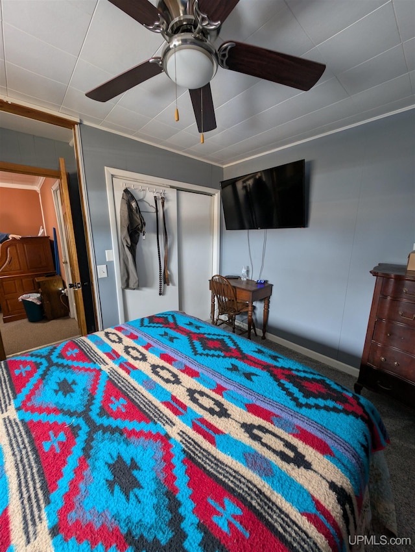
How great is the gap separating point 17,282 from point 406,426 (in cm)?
523

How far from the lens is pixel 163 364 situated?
1142mm

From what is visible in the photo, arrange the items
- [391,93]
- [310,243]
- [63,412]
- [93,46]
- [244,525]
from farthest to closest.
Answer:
[310,243] → [391,93] → [93,46] → [63,412] → [244,525]

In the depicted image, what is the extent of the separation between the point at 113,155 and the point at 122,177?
0.70 ft

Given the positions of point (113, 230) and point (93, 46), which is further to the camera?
point (113, 230)

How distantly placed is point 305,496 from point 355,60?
209 cm

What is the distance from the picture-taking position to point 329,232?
2158 millimetres

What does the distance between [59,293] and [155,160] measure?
8.91 ft

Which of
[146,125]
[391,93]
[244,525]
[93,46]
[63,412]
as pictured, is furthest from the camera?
[146,125]

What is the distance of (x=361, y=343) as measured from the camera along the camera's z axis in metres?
2.04

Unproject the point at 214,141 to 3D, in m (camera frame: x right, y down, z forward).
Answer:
(0.08, -1.49, 2.25)

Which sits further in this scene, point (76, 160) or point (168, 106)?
point (76, 160)

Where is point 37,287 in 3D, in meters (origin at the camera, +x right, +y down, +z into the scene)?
(-2.95, 0.20, 3.52)

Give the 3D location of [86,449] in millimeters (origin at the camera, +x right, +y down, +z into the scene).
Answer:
(-420, 601, 705)

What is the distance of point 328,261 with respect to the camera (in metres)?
2.18

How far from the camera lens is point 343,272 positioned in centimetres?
209

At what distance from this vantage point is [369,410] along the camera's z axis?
90 cm

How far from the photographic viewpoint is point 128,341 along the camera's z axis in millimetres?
1365

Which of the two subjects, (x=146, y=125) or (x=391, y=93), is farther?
(x=146, y=125)

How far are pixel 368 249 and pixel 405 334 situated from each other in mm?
819

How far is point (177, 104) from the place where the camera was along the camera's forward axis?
159 centimetres

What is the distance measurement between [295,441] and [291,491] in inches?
6.4

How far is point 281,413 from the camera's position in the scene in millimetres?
840
